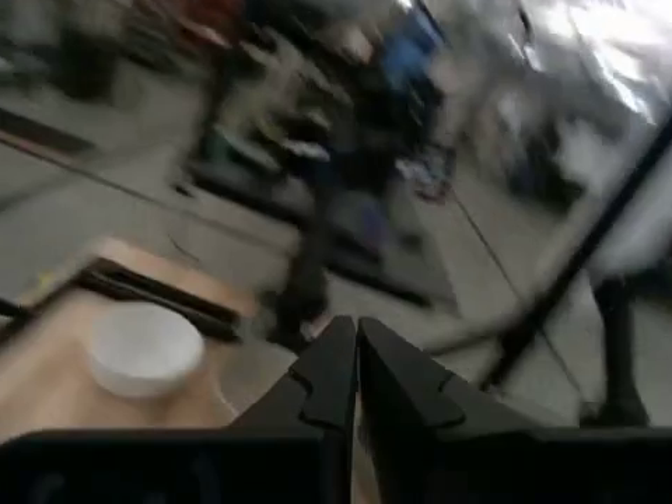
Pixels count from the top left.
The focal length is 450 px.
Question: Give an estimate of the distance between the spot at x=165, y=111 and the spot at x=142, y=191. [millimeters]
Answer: 1510 mm

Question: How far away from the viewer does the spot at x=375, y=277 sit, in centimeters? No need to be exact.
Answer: 108 cm

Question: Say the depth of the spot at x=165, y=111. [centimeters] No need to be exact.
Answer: 411 cm

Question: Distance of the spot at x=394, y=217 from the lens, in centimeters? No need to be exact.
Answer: 143 cm

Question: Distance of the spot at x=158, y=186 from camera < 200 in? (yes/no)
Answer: Yes

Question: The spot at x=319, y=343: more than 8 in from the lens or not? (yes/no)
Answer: No

